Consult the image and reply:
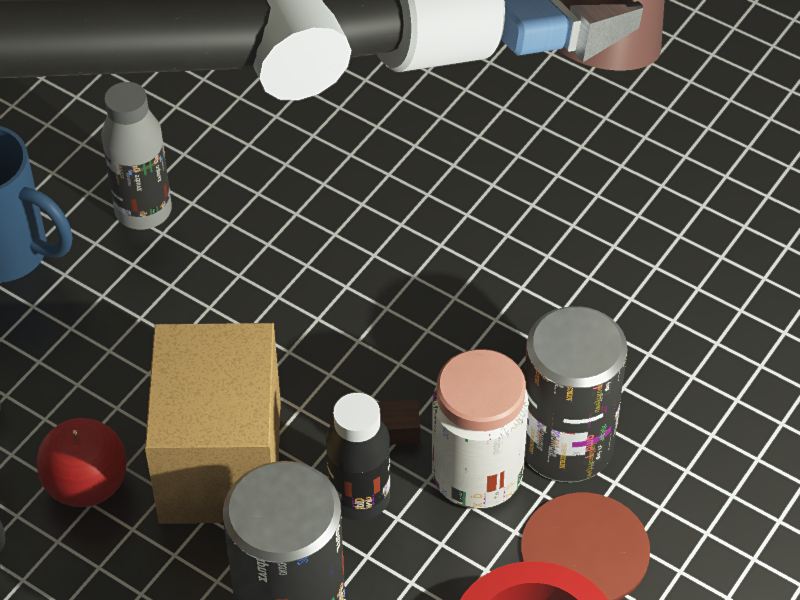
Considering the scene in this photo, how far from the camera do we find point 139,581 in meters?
1.404

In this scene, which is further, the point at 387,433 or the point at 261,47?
the point at 387,433

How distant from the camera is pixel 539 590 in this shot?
4.444ft

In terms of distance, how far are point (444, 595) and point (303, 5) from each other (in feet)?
1.324

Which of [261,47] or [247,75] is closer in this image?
[261,47]

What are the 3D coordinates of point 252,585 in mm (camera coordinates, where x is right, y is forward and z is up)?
(-93, 1325, -181)

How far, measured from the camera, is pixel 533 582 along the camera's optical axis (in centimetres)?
134.7

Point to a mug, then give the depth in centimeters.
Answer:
(24,214), 152.0 centimeters

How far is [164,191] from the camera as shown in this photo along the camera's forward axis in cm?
157.4

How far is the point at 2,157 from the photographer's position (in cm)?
154.3

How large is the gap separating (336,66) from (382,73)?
0.384 meters

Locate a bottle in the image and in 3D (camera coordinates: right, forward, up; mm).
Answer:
[135,158], at (-193, 1526, 103)

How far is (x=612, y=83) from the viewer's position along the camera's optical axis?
1.680 meters

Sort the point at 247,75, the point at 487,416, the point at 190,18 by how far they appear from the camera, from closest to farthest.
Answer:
1. the point at 190,18
2. the point at 487,416
3. the point at 247,75

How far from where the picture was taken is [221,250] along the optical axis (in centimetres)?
157.7

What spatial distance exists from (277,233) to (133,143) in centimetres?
13.7

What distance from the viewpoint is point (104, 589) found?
1.400 metres

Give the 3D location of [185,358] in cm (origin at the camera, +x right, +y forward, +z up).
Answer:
(-14.3, 139.9, -3.9)

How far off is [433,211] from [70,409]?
0.318 m
